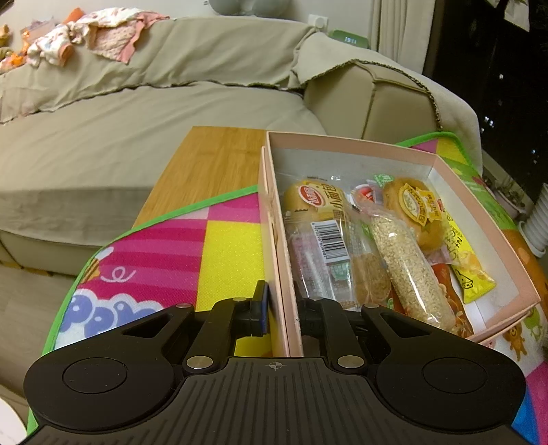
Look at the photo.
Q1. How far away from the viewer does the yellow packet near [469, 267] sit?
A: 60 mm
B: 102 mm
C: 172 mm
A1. C

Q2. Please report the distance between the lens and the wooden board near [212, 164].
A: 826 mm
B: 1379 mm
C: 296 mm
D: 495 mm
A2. C

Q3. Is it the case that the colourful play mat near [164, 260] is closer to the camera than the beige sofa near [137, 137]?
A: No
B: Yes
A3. B

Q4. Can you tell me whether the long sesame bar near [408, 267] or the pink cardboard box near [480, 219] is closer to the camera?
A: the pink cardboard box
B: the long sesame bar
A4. B

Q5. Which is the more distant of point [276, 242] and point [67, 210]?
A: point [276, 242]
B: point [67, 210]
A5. B

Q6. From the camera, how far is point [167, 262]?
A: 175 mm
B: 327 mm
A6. A

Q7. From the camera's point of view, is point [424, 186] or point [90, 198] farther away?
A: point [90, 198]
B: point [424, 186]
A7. A

